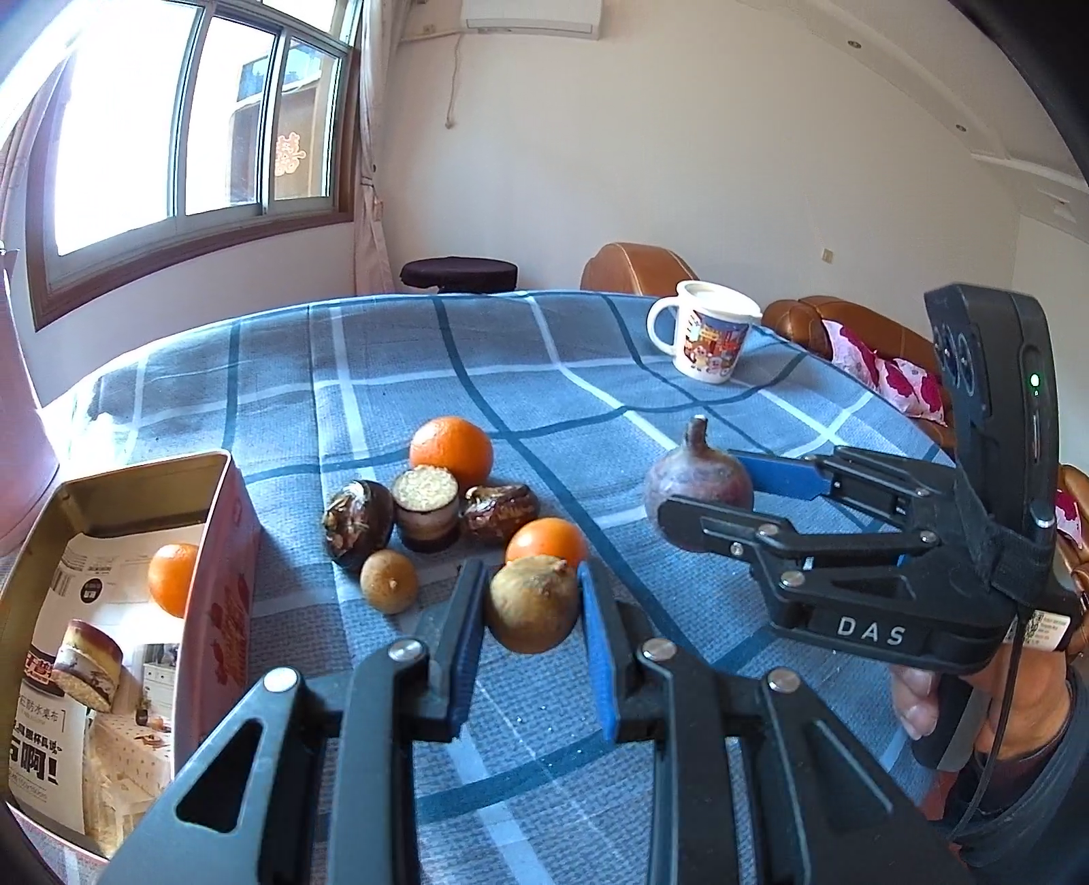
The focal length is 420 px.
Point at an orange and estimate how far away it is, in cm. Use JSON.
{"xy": [451, 444], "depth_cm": 21.5}
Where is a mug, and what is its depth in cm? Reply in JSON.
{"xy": [716, 318], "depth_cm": 38.8}
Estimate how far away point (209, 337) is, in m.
0.29
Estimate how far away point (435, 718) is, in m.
0.07
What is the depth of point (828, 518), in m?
0.25
